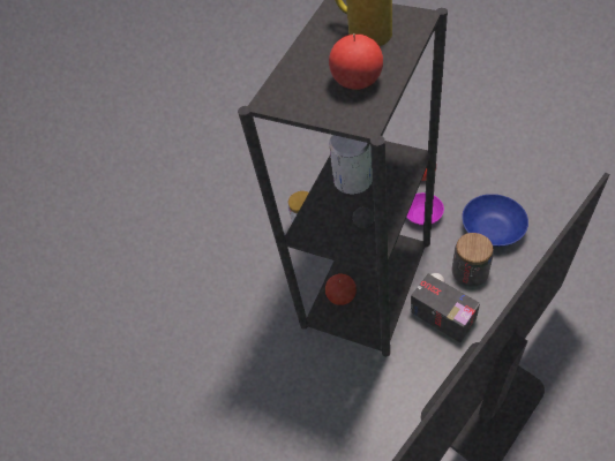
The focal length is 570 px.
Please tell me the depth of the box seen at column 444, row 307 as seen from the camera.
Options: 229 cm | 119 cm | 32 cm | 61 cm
119 cm
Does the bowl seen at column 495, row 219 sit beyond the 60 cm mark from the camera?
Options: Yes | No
Yes
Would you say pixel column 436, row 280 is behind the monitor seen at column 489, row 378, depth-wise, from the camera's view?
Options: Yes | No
Yes
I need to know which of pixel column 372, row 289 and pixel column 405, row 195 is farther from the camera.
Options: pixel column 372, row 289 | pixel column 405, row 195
pixel column 372, row 289
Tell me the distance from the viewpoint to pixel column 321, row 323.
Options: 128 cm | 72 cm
128 cm
